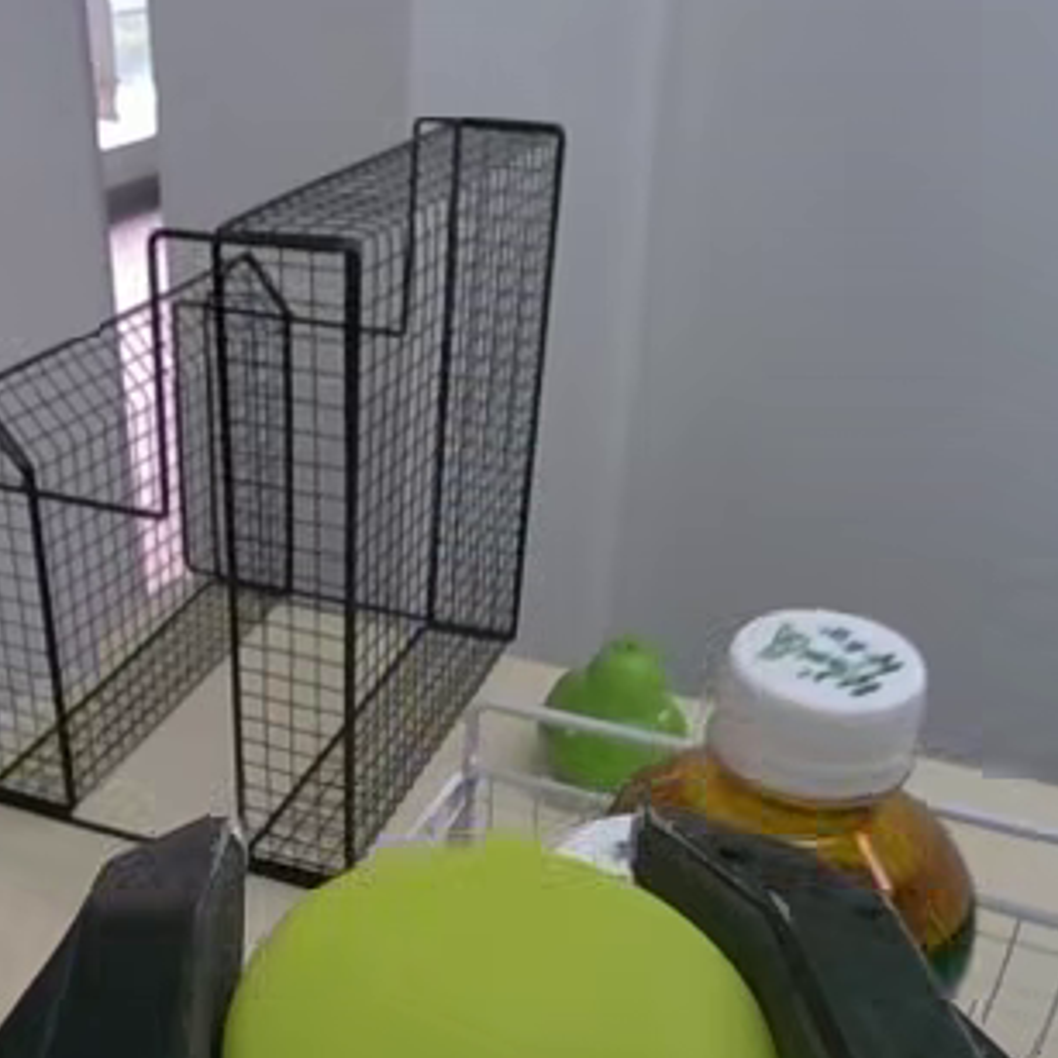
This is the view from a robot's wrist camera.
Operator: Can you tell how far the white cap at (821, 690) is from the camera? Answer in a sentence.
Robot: The z-distance from the camera to the white cap at (821, 690) is 19.5 cm.
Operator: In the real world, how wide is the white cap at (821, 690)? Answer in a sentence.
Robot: The real width of the white cap at (821, 690) is roughly 2.8 cm.
